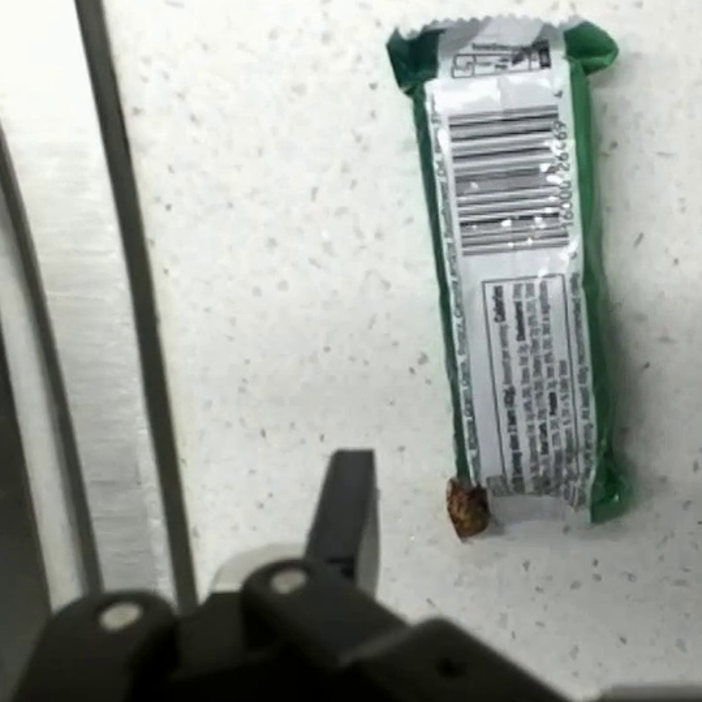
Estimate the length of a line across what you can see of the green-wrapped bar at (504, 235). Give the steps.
True span ≈ 13.0 cm
Opposite edges: (501, 17), (509, 522)
Span in the image = √((509 − 501)² + (522 − 17)²) = 505 px
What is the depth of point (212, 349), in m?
0.263
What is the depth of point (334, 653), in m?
0.099
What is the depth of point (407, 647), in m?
0.094
